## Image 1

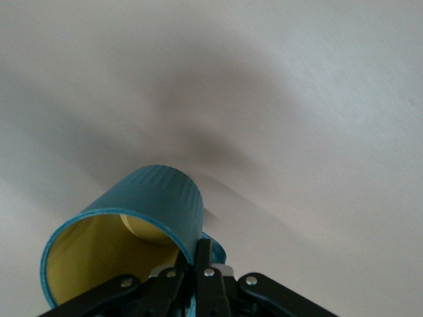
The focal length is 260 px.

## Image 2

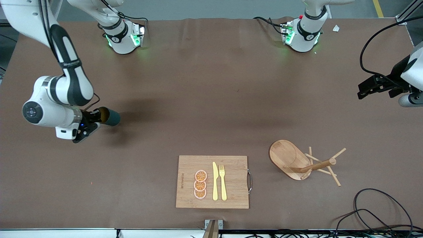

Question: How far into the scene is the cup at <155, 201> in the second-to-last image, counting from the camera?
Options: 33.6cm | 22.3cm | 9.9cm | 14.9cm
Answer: 14.9cm

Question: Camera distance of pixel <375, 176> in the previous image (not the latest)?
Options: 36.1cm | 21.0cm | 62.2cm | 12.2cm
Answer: 21.0cm

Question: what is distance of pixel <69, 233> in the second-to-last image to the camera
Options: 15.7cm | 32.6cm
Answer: 15.7cm

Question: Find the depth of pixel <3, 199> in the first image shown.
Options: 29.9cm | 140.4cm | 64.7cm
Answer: 29.9cm

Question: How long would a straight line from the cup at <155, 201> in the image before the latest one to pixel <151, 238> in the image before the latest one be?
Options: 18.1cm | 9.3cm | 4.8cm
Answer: 9.3cm

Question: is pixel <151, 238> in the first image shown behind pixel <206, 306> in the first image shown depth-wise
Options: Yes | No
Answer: Yes

